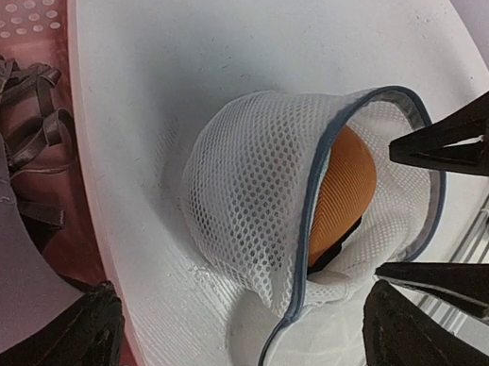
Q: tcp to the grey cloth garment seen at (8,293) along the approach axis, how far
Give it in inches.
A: 0.5 in.
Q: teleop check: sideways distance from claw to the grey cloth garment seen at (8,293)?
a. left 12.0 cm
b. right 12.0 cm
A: a. left 12.0 cm
